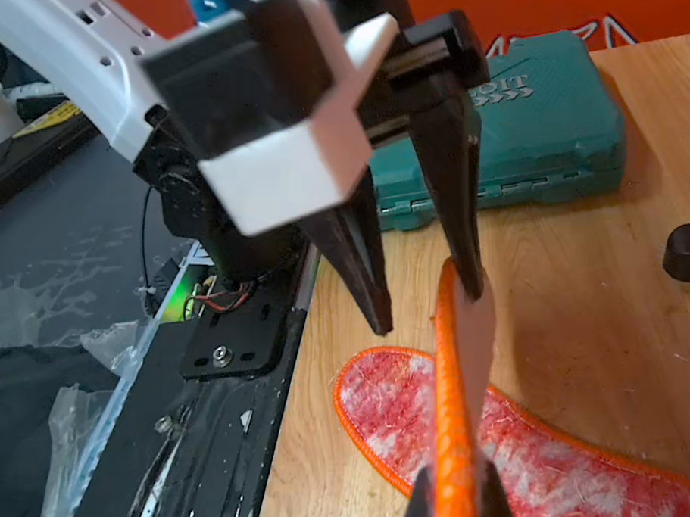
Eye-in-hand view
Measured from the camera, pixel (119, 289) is 0.504 m away.
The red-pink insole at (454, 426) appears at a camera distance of 0.098 m.
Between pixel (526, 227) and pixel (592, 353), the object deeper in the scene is pixel (526, 227).
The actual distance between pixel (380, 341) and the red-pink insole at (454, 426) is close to 0.271 m.
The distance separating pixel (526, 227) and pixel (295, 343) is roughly 0.194 m.
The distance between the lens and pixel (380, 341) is 0.368 m.
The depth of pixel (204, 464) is 0.359 m.
